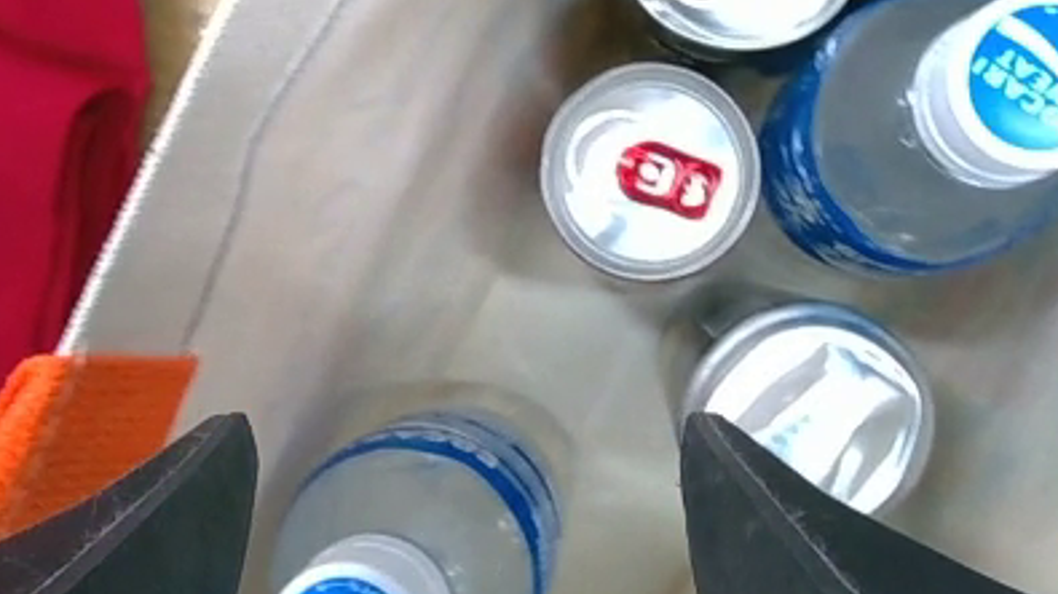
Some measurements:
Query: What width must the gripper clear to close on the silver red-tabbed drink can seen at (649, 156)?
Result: around 2.0 inches
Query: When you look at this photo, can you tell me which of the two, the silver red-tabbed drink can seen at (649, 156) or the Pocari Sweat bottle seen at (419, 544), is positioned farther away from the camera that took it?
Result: the silver red-tabbed drink can
